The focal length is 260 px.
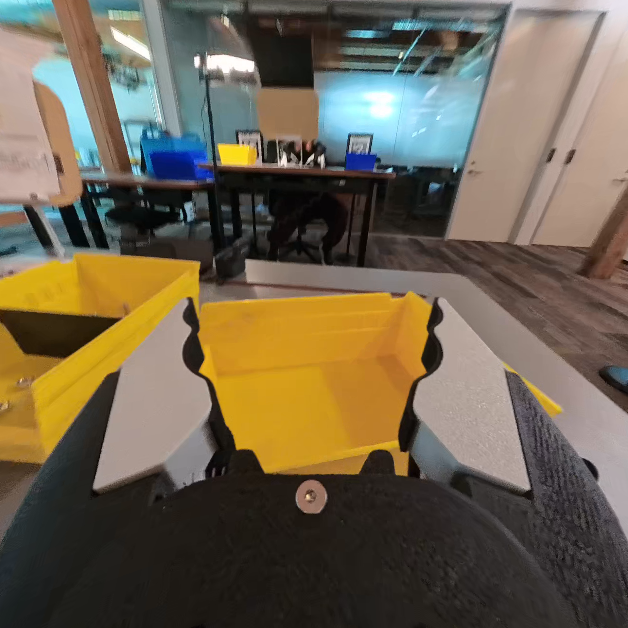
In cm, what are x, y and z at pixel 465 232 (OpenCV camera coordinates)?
(221.5, -119.7, 384.9)

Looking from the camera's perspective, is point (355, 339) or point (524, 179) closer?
point (355, 339)

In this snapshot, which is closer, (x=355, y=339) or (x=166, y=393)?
(x=166, y=393)

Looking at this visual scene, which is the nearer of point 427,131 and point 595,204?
point 427,131

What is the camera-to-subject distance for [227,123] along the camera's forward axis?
3420 mm

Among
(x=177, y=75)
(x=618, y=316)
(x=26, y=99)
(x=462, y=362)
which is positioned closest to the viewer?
(x=462, y=362)

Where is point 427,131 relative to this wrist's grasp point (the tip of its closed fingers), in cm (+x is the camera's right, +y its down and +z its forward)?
(143.0, -228.3, 317.0)

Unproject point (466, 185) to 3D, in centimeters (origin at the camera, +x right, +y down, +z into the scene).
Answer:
(205.9, -172.8, 355.5)

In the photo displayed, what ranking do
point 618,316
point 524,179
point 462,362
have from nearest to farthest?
1. point 462,362
2. point 618,316
3. point 524,179

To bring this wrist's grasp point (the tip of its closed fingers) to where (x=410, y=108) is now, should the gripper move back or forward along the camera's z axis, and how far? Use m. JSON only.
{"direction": "forward", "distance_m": 3.059}

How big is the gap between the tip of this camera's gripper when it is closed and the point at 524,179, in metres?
4.70

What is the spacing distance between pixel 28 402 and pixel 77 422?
0.36 metres

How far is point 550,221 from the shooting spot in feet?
12.08

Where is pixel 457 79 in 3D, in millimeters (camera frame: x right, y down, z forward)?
(1672, -2728, 3072)

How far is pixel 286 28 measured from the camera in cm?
300.5

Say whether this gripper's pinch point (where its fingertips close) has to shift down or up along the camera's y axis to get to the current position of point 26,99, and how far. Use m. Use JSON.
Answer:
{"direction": "up", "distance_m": 0.403}

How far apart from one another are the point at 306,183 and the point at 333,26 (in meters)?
2.69

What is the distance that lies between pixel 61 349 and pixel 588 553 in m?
0.49

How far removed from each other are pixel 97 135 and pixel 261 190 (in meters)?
1.84

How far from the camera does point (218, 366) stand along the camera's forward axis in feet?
1.14

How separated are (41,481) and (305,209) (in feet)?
6.00

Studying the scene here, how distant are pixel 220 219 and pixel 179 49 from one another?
301.6 centimetres

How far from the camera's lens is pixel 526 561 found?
43mm

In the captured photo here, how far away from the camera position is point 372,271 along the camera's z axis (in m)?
0.72

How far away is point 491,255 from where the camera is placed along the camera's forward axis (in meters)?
3.31

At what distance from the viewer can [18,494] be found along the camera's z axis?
22.2 cm

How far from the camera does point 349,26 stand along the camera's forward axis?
290.9cm
